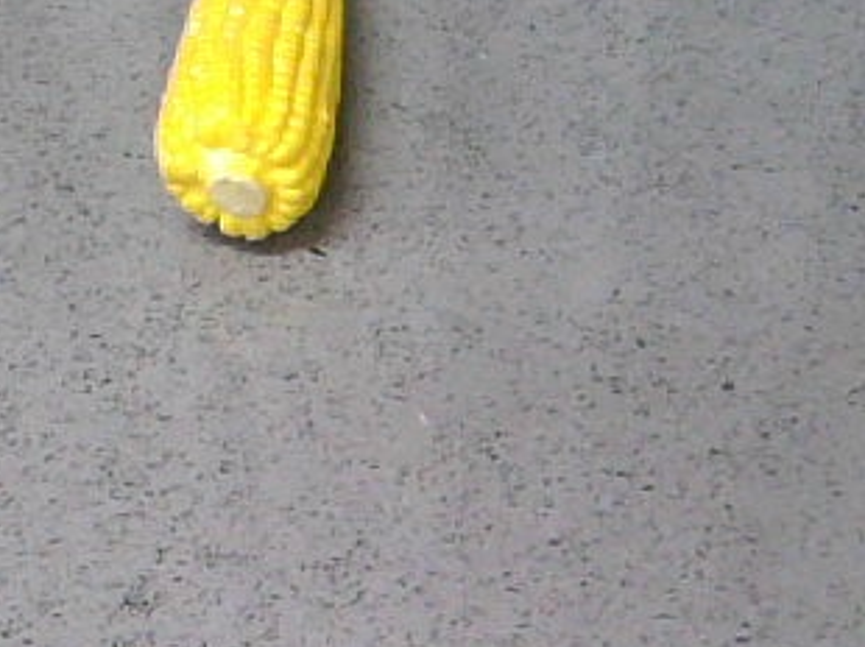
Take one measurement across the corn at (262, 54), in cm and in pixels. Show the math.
Physical size ≈ 4.9 cm
Edges: (182, 34), (339, 73)
Size in pixels = √((339 − 182)² + (73 − 34)²) = 162 px
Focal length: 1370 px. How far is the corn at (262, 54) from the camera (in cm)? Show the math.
Distance from the camera = focal length × physical size / size in pixels = 1370 × 4.9 / 162 = 41.4 cm
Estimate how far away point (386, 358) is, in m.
0.39
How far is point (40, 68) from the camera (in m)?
0.48
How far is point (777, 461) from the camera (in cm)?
35.8
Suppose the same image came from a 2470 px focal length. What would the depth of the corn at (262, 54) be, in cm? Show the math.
Distance from the camera = focal length × physical size / size in pixels = 2470 × 4.9 / 162 = 74.7 cm
